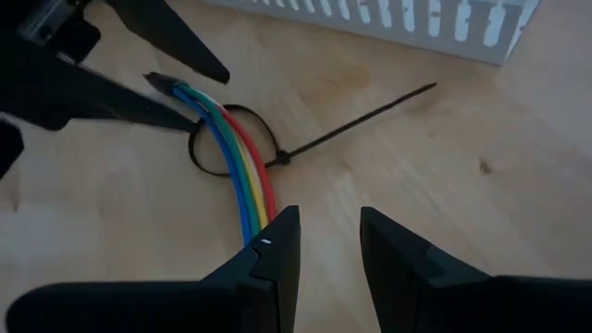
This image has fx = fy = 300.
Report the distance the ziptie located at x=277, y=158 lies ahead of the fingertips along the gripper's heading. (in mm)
80 millimetres

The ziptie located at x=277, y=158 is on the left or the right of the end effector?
left

